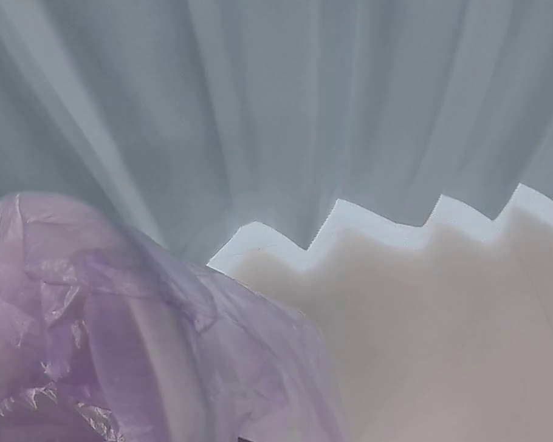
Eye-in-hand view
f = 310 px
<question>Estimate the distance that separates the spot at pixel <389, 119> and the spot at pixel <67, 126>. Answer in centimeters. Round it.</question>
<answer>43 cm.</answer>
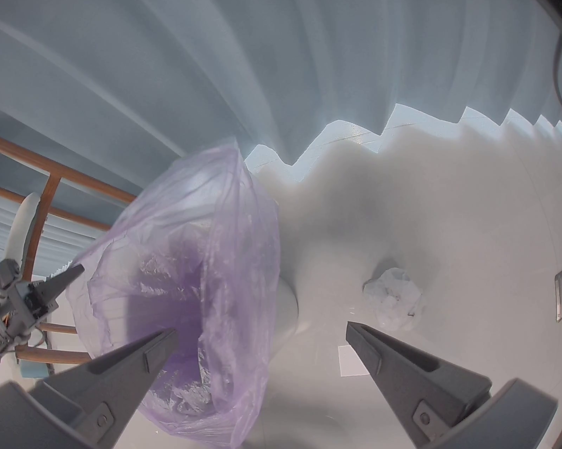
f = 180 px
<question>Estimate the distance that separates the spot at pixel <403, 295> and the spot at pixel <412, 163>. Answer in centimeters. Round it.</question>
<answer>31 cm.</answer>
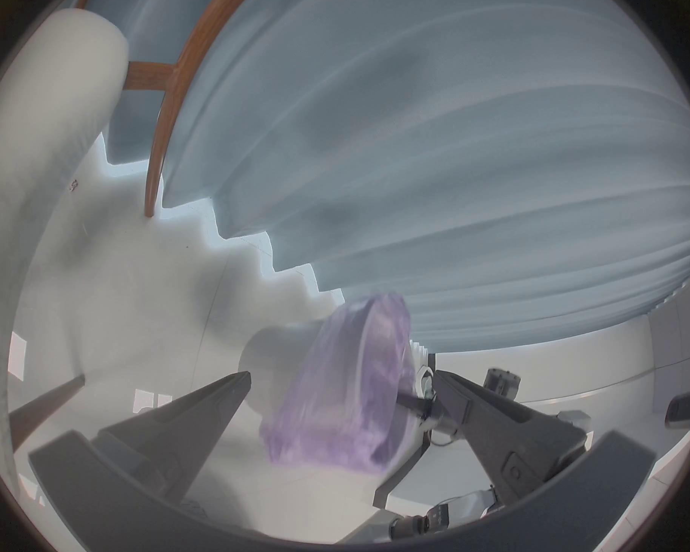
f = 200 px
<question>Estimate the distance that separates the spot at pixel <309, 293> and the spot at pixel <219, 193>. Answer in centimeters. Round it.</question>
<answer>50 cm.</answer>
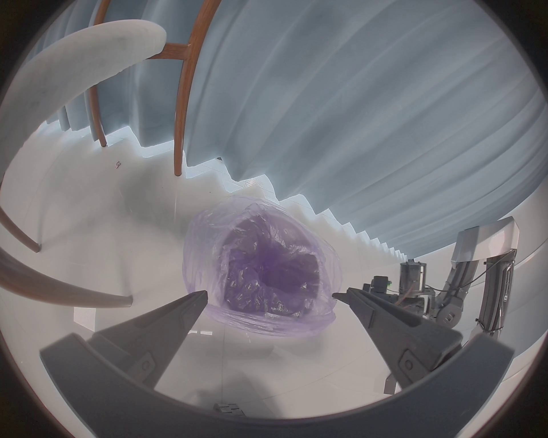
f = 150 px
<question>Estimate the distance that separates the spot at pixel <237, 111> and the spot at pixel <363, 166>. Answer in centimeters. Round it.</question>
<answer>51 cm.</answer>
